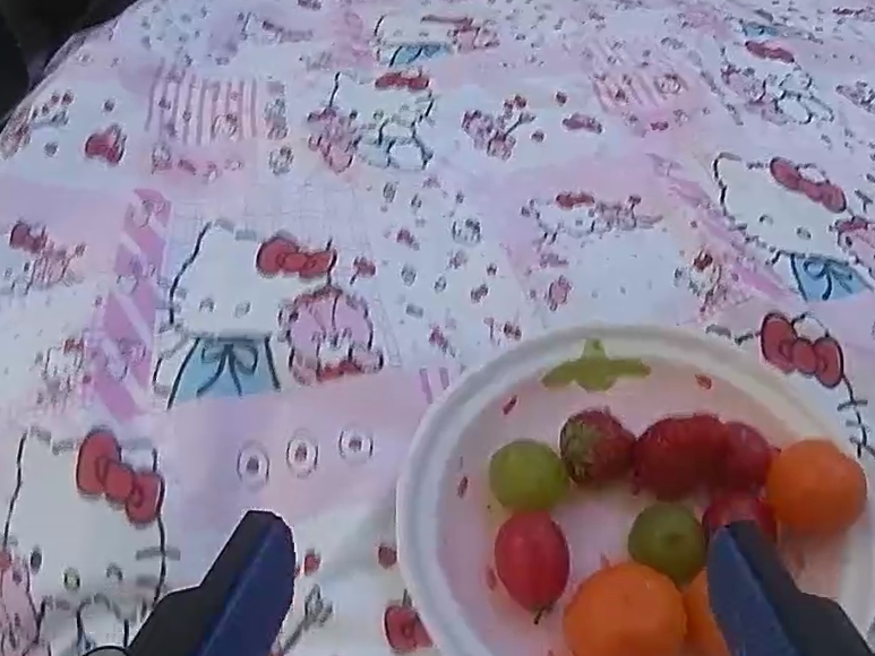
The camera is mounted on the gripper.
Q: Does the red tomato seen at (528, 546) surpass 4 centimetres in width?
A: Nope
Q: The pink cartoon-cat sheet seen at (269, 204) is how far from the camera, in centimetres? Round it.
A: About 39 centimetres
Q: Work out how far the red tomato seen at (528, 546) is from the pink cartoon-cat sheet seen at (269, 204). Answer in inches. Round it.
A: About 10 inches
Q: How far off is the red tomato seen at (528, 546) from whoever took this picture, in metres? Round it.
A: About 0.25 metres
